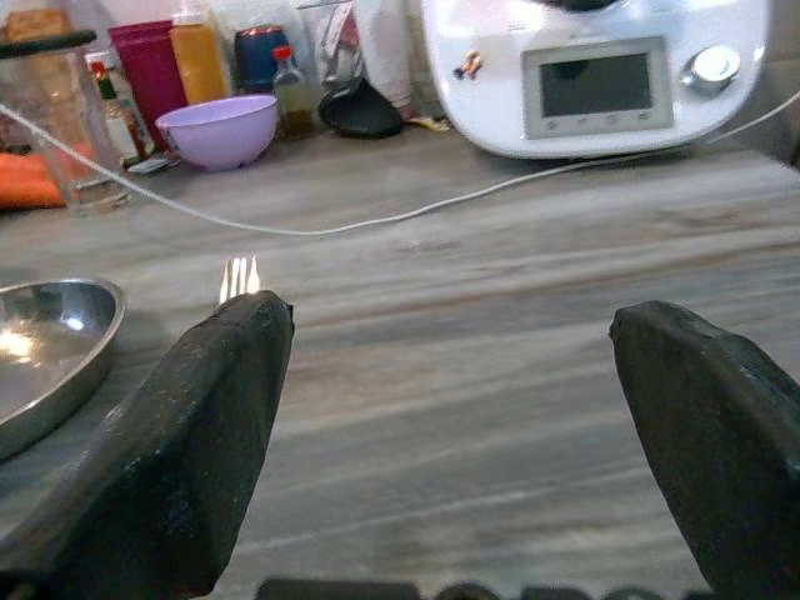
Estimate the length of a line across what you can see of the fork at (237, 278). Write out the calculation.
Actual size ≈ 2.5 cm
Opposite edges: (222, 282), (257, 275)
Size in pixels = √((257 - 222)² + (282 - 275)²) = 36 px
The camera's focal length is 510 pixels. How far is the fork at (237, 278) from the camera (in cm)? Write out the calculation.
Distance from the camera = focal length · actual size / size in pixels = 510 · 2.5 / 36 = 35.4 cm
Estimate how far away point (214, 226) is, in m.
0.44
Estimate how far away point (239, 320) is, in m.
0.08
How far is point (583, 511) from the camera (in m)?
0.17
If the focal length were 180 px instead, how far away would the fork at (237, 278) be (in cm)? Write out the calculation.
Distance from the camera = focal length · actual size / size in pixels = 180 · 2.5 / 36 = 12.5 cm
